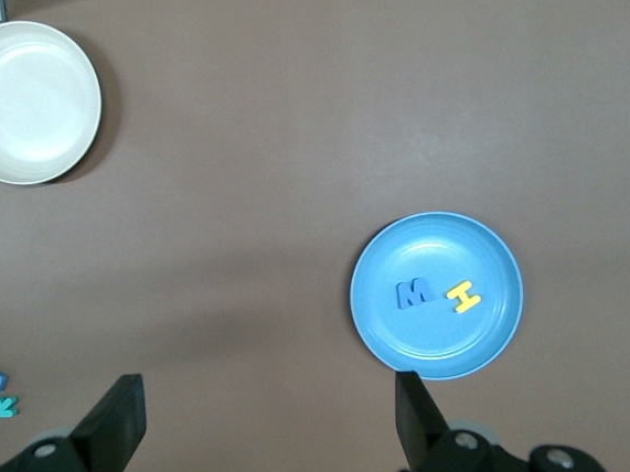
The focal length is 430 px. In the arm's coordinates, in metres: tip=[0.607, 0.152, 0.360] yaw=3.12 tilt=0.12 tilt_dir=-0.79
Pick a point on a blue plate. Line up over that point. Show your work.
Blue plate: at (437, 281)
Spot straight below the gripper: (314, 263)
Offset right in the image: about 0.148 m
Offset up in the image: about -0.022 m
Image right, in the arm's axes = (cos(yaw), sin(yaw)) = (cos(3.12), sin(3.12)) = (-1.000, 0.022)
Image up, in the arm's axes = (-sin(yaw), cos(yaw)) = (-0.022, -1.000)
Move = offset right * image right + offset up * image up = 0.148 * (-1.000, 0.022) + (-0.022) * (-0.022, -1.000) = (-0.148, 0.025) m
New position = tip + move = (0.607, 0.152) + (-0.148, 0.025) = (0.459, 0.177) m
Distance to move = sqrt((-0.148)^2 + 0.025^2) = 0.150 m
Already lined up (within 0.02 m)? 0.150 >= 0.02, so no
